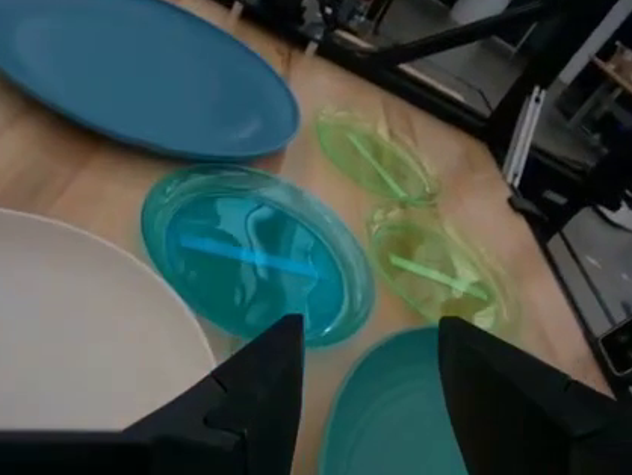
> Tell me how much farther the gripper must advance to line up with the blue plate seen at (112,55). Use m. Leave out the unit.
0.342
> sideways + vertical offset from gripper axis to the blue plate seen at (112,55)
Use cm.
left: 19.6, up: 7.6
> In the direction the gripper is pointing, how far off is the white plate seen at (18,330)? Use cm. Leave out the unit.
8.6
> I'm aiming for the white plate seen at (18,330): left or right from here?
left
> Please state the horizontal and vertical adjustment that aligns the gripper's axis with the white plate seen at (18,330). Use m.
left: 0.144, down: 0.044
